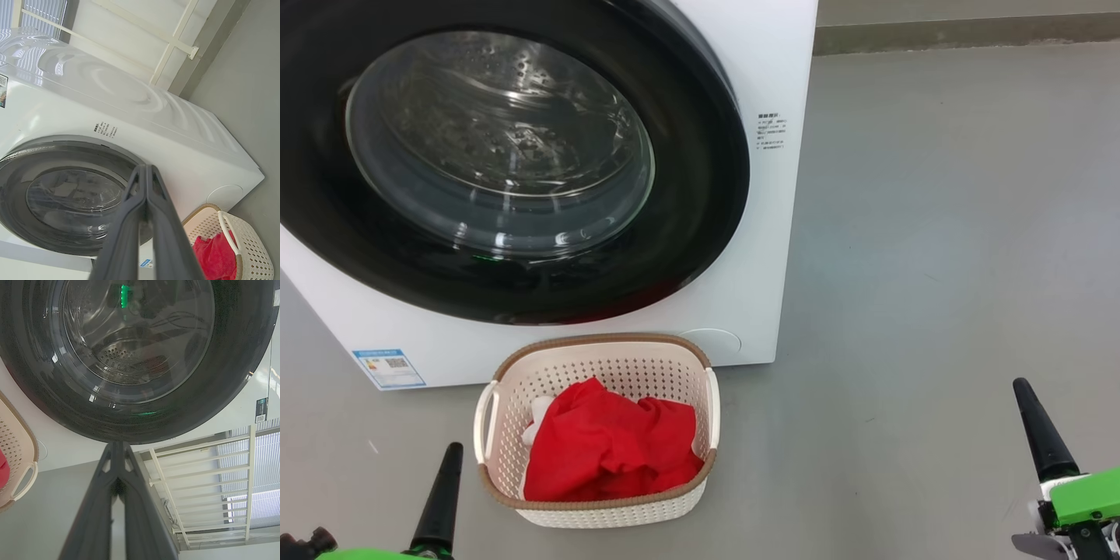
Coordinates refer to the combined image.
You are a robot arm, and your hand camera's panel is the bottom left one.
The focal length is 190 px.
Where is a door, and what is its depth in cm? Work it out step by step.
Pixel: (23, 377)
Endpoints: (3, 362), (259, 362)
Size in the image = 259 - 3 = 256 px
Real size ≈ 47.6 cm
Distance = focal length * real size / size in the image = 190 * 47.6 / 256 = 35.3 cm
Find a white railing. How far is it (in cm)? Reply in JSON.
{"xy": [251, 482], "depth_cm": 191.8}
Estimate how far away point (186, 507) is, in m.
2.394
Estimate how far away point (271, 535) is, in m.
2.629
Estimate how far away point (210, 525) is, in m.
2.607
